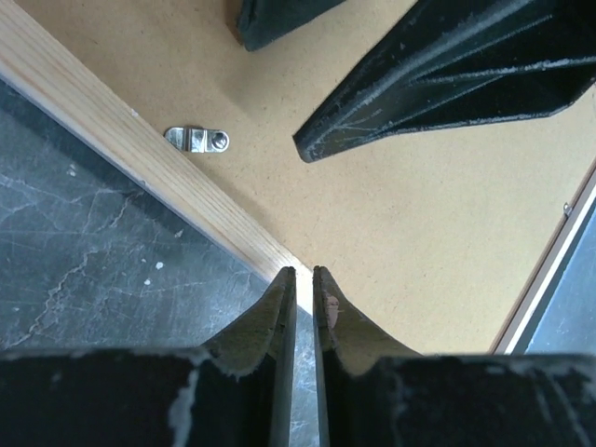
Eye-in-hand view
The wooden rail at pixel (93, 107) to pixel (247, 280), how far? 9.5cm
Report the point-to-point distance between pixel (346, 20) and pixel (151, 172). 10.1cm
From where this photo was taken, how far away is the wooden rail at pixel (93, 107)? 11.0cm
